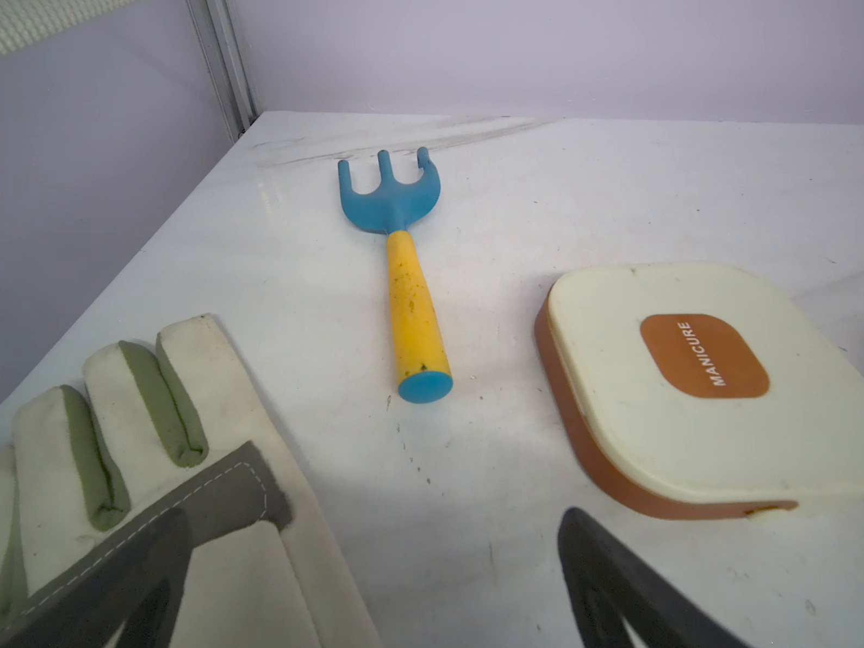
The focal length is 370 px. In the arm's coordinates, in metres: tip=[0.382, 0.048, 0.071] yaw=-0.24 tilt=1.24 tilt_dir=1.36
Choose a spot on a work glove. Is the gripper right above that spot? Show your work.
Work glove: at (104, 451)
Going straight down, the gripper lands at: (391, 579)
Gap right in the image ≈ -0.125 m
Gap up in the image ≈ 0.044 m
Image right, in the arm's axes = (cos(yaw), sin(yaw)) = (cos(-0.24), sin(-0.24)) = (0.971, -0.238)
Image up, in the arm's axes = (-sin(yaw), cos(yaw)) = (0.238, 0.971)
Move = gap right * image right + gap up * image up = -0.125 * (0.971, -0.238) + 0.044 * (0.238, 0.971) = (-0.111, 0.072) m
Goal = tip + move = (0.382, 0.048) + (-0.111, 0.072) = (0.271, 0.120) m
Distance to move = sqrt((-0.111)^2 + 0.072^2) = 0.132 m
Lined up (within 0.02 m)? 0.132 >= 0.02, so no
